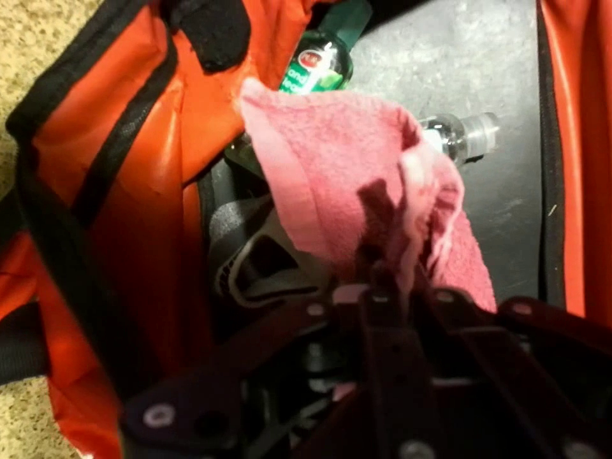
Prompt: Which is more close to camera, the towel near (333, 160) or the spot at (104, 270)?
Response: That's the towel near (333, 160).

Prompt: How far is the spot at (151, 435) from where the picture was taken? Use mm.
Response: 80 millimetres.

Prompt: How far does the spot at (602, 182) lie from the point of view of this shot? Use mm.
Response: The camera is 280 millimetres from the spot at (602, 182).

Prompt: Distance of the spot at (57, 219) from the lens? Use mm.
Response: Looks like 204 millimetres.

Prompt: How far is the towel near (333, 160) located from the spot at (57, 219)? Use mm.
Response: roughly 127 millimetres

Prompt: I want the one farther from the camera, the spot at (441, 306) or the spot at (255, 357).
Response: The farther one is the spot at (441, 306).

